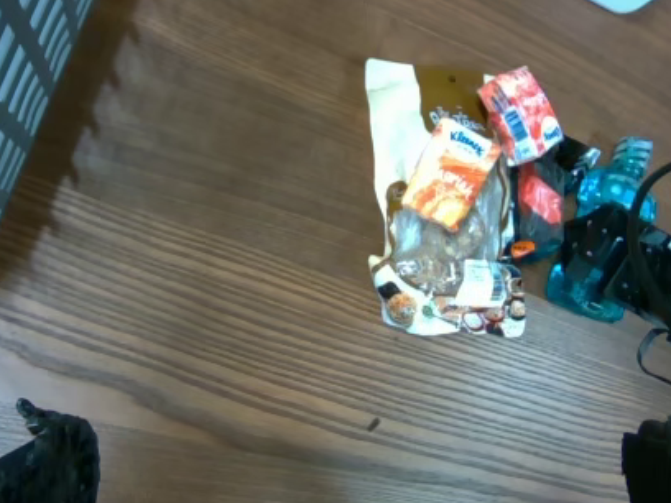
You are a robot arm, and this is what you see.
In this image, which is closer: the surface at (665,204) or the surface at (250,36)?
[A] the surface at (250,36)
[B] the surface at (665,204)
A
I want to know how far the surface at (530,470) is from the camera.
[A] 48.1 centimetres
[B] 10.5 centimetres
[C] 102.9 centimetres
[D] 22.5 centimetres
A
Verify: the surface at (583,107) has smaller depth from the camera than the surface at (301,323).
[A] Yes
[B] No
B
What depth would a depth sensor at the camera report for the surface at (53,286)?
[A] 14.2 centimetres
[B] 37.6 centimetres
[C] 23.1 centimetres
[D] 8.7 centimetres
B
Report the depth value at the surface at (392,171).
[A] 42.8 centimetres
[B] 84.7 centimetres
A
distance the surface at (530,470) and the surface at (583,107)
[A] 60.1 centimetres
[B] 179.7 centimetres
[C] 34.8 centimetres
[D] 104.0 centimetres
C
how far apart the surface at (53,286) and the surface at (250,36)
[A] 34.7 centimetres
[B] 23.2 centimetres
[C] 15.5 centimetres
B
